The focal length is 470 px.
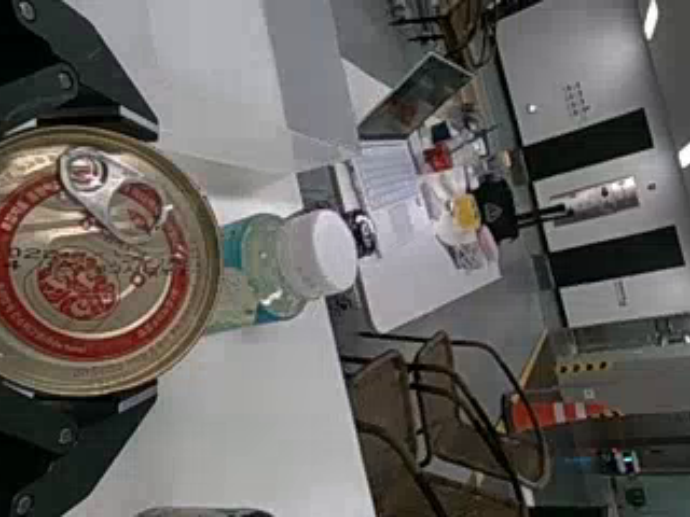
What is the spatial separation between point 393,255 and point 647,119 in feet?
21.424

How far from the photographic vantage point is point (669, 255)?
19.747 ft

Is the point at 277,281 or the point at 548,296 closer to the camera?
the point at 277,281

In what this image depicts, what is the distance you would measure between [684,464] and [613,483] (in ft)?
2.923

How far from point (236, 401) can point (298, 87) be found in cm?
35.1

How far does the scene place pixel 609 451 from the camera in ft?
20.205

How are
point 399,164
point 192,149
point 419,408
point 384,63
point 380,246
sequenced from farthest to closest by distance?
point 384,63, point 419,408, point 399,164, point 380,246, point 192,149

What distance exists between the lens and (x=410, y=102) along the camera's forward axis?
3.171 feet

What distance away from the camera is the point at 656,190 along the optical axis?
19.704 ft

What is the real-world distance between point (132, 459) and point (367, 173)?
75.2 centimetres

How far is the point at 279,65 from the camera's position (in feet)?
1.806

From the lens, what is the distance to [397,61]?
12.019ft

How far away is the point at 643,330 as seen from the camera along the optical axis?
6.250 metres

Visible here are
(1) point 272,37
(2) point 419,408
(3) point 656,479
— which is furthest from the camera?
(3) point 656,479

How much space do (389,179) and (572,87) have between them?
6438 mm

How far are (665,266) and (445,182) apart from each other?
6.079m

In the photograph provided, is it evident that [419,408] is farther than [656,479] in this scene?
No

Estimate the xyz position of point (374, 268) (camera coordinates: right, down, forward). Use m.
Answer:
(0.056, 0.019, 0.903)

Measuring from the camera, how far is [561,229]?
661.7cm

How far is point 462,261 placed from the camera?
1.402m

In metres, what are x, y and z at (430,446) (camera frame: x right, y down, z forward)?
(0.296, 0.658, 1.618)

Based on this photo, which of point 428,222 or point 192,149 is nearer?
point 192,149

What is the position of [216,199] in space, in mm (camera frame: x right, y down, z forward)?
(-115, -53, 423)
